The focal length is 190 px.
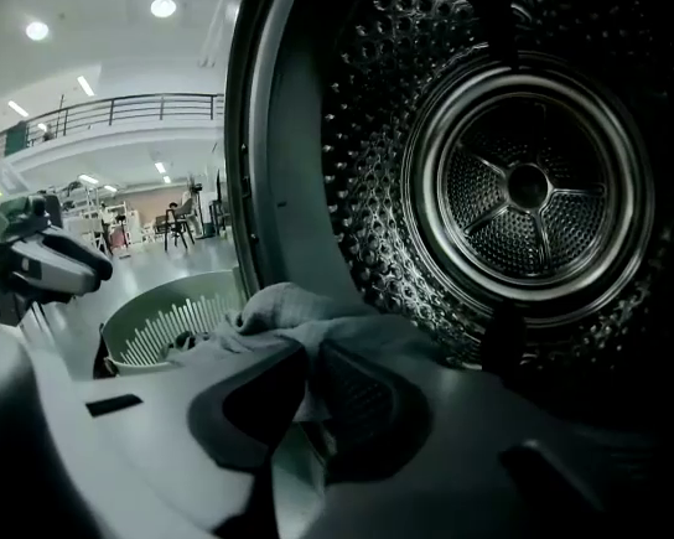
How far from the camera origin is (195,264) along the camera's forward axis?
157.0 cm

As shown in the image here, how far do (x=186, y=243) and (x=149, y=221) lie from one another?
2.775 metres

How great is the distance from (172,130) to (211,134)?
2.996 feet

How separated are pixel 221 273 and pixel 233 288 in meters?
0.053

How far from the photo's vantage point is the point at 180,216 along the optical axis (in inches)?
91.80

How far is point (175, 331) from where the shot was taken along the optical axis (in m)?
0.377

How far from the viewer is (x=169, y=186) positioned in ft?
12.254

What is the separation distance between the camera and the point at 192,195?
2686 mm

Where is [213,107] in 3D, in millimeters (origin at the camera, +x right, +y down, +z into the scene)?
(-2878, -3871, 2896)

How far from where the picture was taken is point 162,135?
2395mm

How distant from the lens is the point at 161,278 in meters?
1.231

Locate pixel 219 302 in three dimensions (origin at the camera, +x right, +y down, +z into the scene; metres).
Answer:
(-0.322, 0.100, 0.460)

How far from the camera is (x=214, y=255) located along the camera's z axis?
1.864 meters

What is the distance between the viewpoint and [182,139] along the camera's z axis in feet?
8.977

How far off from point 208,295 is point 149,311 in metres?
0.161

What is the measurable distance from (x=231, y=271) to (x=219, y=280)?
0.042 m

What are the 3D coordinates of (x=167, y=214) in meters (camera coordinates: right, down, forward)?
(-2.733, -0.834, 2.229)
